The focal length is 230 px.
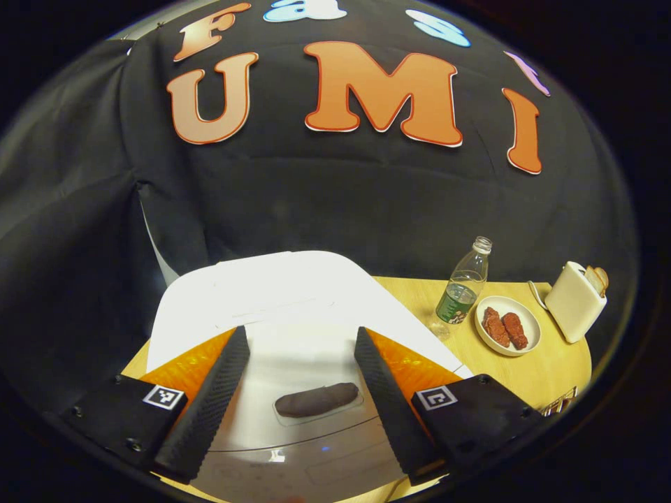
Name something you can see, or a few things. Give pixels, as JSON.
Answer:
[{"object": "rice cooker", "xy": [299, 307]}]

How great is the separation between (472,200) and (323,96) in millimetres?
423

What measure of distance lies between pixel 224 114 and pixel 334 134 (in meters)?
0.290

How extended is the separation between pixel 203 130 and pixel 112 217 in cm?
44.0

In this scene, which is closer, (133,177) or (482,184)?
(482,184)

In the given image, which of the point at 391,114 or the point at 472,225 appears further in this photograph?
the point at 472,225

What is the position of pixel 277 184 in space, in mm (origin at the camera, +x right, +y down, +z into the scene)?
(-136, -183, 501)

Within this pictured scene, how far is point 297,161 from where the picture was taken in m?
0.463

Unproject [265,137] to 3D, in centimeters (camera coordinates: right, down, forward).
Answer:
(-15.4, -30.6, 44.3)

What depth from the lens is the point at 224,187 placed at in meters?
0.529

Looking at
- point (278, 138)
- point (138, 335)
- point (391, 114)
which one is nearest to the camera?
point (391, 114)

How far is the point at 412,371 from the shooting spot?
0.095 meters

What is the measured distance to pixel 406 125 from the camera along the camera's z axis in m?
0.384

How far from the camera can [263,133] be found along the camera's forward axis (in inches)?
17.17

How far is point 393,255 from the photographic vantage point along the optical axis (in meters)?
0.551

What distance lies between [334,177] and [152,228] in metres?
0.714

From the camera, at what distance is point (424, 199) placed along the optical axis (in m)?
0.469

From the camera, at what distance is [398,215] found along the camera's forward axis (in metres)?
0.496
